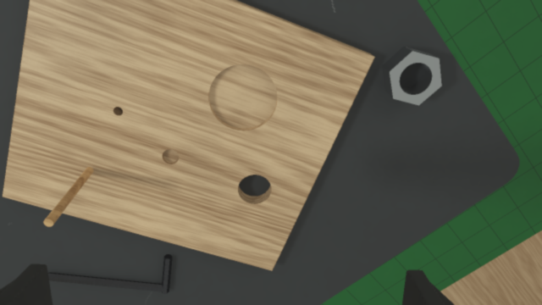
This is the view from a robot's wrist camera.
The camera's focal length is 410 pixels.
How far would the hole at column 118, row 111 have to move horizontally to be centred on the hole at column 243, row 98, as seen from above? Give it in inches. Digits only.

2.6

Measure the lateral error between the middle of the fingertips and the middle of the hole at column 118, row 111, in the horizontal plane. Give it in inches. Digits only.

2.6

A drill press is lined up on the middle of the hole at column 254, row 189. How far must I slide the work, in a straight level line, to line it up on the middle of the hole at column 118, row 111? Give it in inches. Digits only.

3.4

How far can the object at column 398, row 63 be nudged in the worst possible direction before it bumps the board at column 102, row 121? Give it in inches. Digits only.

0.3

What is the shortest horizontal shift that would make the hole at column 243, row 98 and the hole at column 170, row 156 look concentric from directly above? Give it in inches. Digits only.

2.1

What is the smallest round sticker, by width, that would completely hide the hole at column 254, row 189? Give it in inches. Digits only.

0.8

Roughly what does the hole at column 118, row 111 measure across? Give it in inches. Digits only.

0.2

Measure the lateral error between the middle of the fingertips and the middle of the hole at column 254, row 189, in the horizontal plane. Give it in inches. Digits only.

1.4

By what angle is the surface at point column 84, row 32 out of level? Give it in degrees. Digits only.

0

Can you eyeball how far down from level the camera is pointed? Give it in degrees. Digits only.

65

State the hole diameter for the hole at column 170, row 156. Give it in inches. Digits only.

0.4

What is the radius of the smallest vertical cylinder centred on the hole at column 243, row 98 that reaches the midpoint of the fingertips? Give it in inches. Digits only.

0.9

